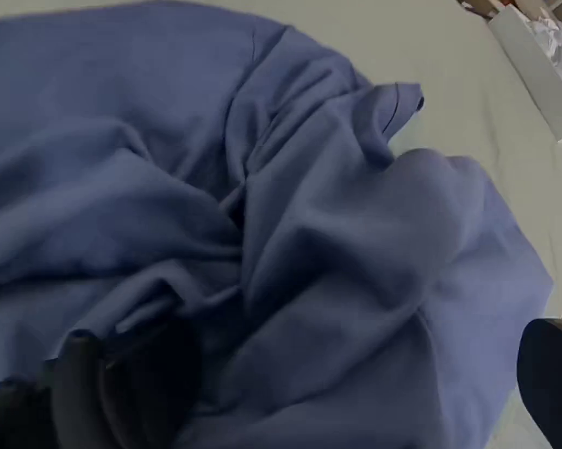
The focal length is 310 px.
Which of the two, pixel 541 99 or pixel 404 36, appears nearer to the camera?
pixel 404 36

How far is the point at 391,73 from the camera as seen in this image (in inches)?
7.70

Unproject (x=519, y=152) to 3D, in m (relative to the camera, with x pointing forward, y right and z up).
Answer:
(0.251, 0.248, 0.071)

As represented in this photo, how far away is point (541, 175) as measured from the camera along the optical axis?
263mm

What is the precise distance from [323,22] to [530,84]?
43.0 cm

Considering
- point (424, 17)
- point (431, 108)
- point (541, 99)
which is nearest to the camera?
point (431, 108)

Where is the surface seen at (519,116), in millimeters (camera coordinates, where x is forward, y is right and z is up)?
(287, 294, 132)

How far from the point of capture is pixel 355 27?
0.197m

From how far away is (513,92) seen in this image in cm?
30.9

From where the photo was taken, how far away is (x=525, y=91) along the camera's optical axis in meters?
0.344

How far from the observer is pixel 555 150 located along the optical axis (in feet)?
1.043

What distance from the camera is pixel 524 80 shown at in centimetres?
36.4

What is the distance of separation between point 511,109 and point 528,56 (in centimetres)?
20.7

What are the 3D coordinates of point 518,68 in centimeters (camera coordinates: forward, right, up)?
(37.0, 39.7, 26.5)

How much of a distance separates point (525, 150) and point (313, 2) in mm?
276

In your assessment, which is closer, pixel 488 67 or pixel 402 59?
pixel 402 59

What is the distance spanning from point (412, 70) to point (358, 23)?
59 millimetres

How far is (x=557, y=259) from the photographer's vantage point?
0.725ft

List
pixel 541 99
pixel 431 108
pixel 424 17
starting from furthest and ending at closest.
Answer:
pixel 541 99, pixel 424 17, pixel 431 108

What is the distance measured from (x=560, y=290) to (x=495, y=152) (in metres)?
0.156

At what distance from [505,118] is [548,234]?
14.1 centimetres

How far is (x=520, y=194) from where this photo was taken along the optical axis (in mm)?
225
